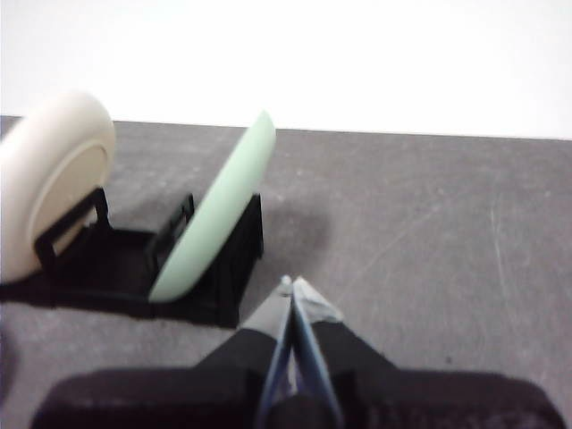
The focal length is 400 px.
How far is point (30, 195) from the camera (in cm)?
31.3
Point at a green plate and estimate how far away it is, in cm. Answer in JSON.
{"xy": [219, 210], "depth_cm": 27.5}
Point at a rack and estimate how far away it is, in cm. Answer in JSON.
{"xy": [215, 286], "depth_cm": 34.4}
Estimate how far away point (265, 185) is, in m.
0.59
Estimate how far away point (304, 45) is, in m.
0.71
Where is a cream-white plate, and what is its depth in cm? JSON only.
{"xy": [54, 171], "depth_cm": 32.8}
